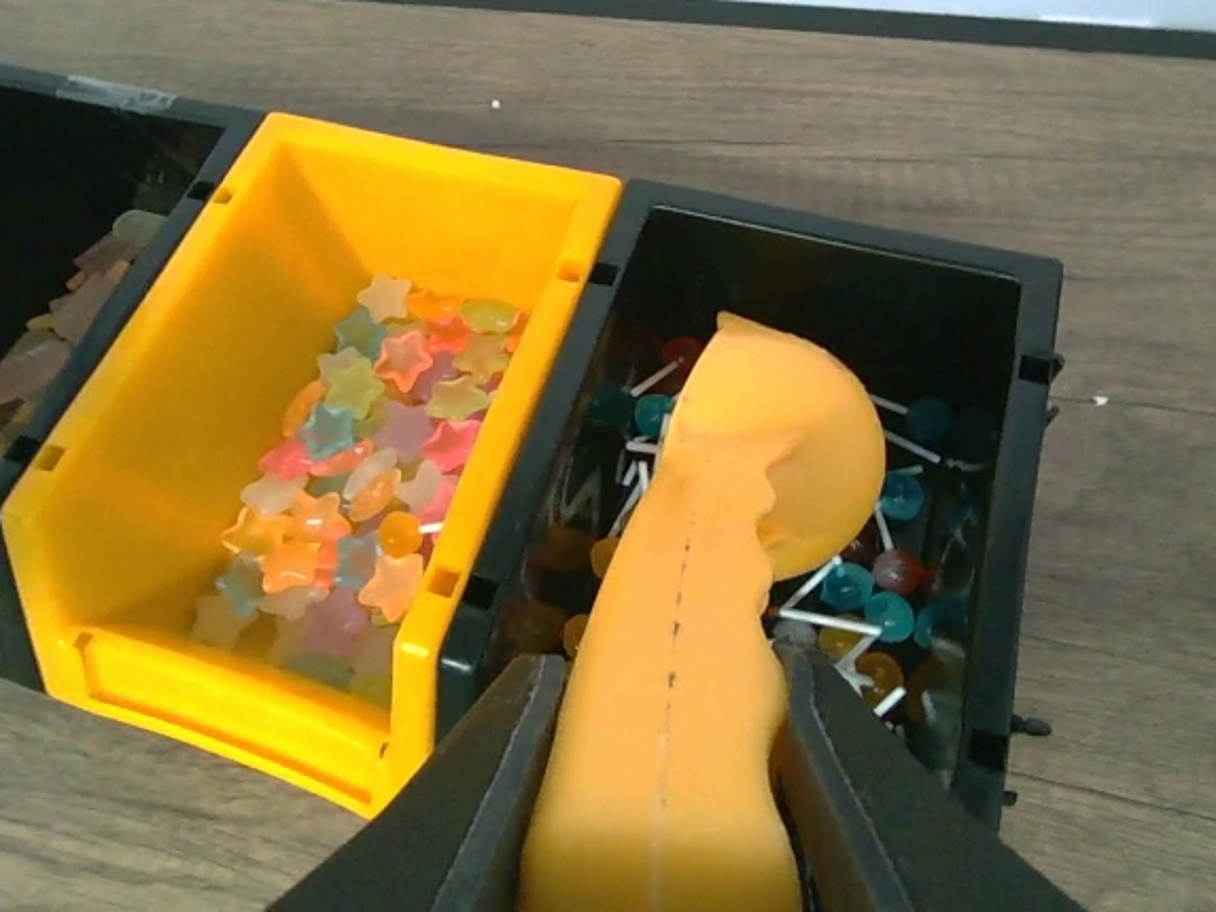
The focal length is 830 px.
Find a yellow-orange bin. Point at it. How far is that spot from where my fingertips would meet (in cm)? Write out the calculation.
Where the fingertips would meet: at (665, 701), depth ~ 9.5 cm
Yellow-orange bin: at (115, 518), depth ~ 22.3 cm
Ahead = object depth - fingertip depth = 22.3 - 9.5 = 12.8 cm
Right of the fingertips ~ -14.8 cm
Down from the fingertips ~ -0.3 cm
Distance = sqrt(ahead**2 + right**2 + down**2) = sqrt(12.8**2 + (-14.8)**2 + (-0.3)**2) = 19.6 cm
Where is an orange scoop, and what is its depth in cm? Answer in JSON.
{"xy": [652, 817], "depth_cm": 7.7}
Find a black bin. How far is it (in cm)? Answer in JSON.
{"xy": [936, 319], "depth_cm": 23.1}
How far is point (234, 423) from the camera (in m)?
0.257
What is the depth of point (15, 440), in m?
0.214
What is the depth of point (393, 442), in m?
0.277
